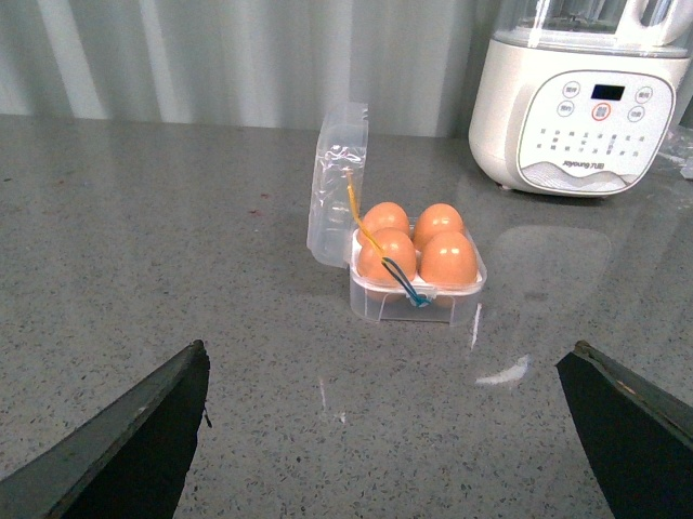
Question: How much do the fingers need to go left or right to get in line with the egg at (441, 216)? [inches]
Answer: right by 2.6

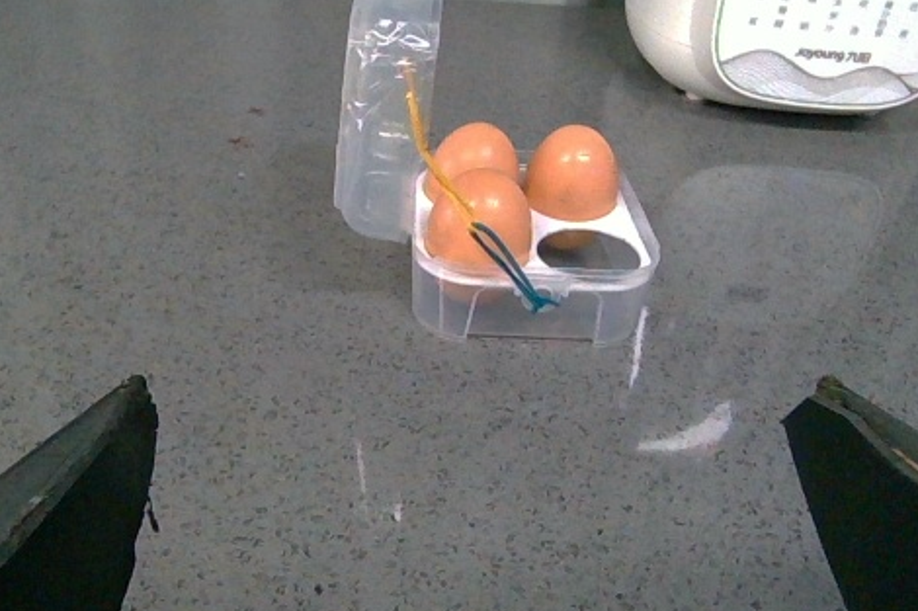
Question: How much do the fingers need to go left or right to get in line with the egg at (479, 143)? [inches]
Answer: right by 1.0

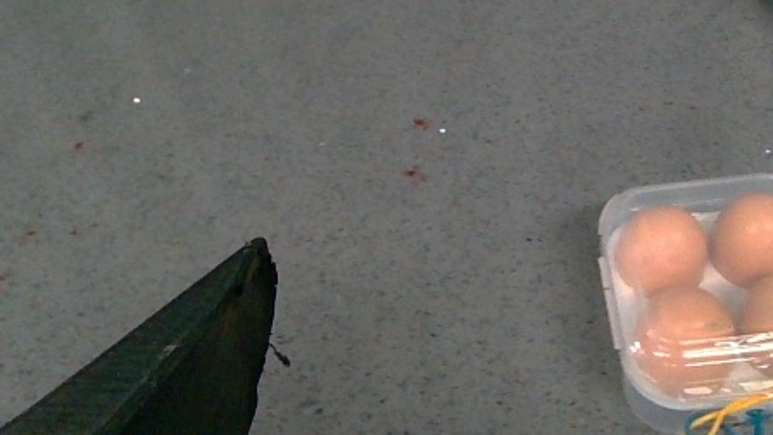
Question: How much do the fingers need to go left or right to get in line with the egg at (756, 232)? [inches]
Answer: right by 4.4

